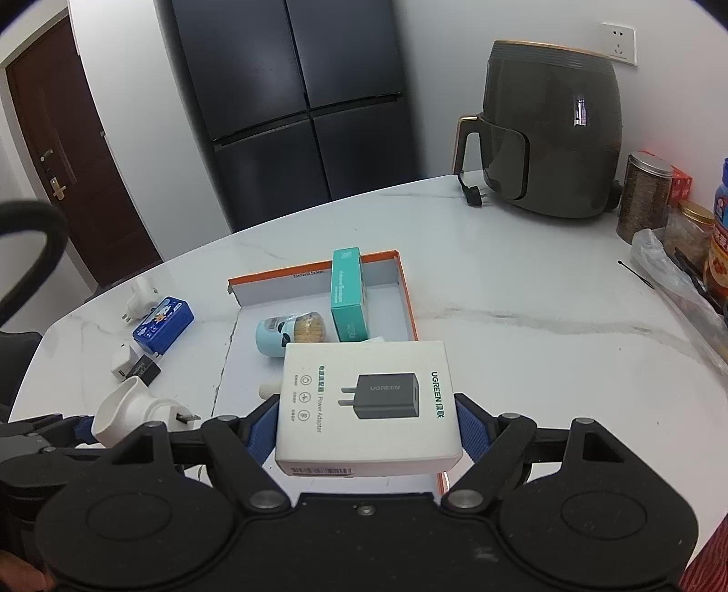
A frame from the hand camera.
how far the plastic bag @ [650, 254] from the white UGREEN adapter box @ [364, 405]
About 46.7 cm, straight-line.
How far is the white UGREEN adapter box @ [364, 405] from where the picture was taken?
About 12.4 cm from the camera.
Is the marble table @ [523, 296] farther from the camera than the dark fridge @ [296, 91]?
no
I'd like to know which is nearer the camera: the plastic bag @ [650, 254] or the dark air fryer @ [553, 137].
It looks like the plastic bag is nearer.
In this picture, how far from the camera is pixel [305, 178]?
Roughly 132.7 cm.
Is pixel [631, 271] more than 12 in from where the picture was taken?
yes
